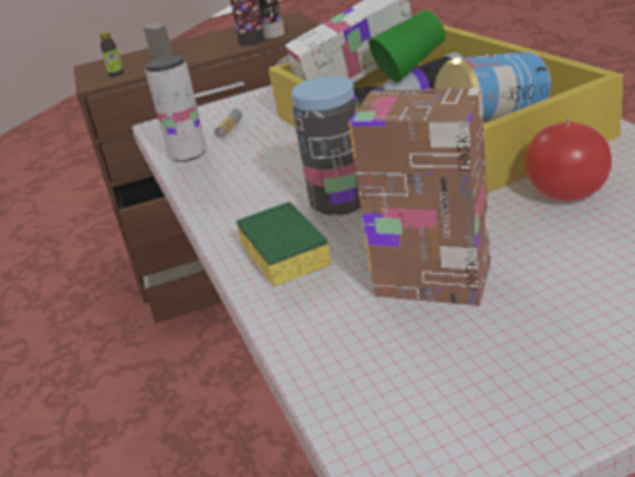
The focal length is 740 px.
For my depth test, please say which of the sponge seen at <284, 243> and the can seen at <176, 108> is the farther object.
the can
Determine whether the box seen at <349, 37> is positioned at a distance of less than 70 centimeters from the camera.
nope
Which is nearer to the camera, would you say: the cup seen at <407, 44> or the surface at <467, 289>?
the surface at <467, 289>
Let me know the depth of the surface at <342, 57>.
98.8 centimeters
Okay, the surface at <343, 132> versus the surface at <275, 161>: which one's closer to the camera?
the surface at <343, 132>
